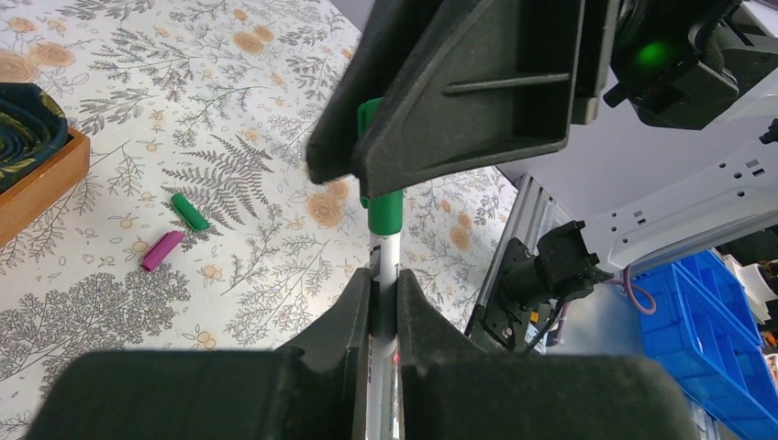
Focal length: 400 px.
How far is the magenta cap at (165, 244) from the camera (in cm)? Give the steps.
Real span ≈ 4.2 cm
Edges: (143, 269), (178, 231)
Apparent span = sqrt((178 - 143)^2 + (269 - 231)^2) = 52 px
Distance from the camera = focal length * real span / apparent span = 400 * 4.2 / 52 = 32.3 cm
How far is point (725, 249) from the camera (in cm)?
128.6
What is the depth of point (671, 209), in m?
0.416
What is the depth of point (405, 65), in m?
0.105
